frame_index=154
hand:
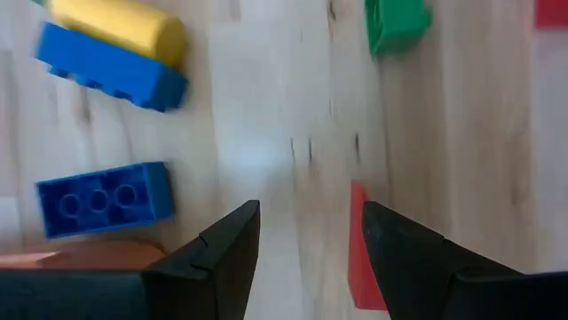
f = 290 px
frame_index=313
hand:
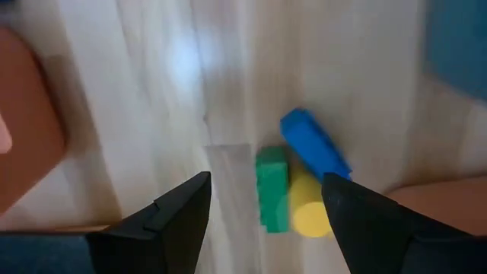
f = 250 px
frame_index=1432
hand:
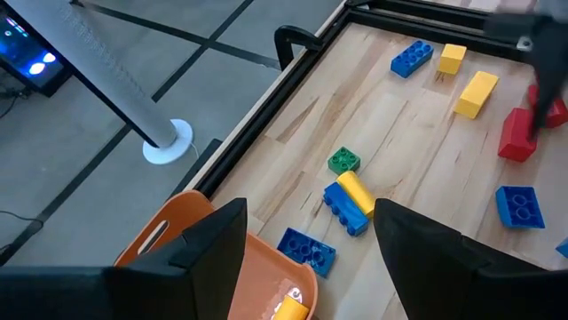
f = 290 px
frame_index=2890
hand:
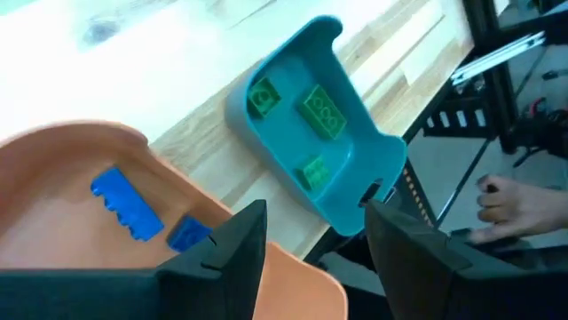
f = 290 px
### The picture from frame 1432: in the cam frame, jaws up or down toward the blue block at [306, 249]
Down.

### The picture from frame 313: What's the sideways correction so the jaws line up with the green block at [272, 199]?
Right 1.0 cm.

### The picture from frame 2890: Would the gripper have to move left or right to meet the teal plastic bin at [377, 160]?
Right.

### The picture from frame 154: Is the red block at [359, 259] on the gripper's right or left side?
Right.

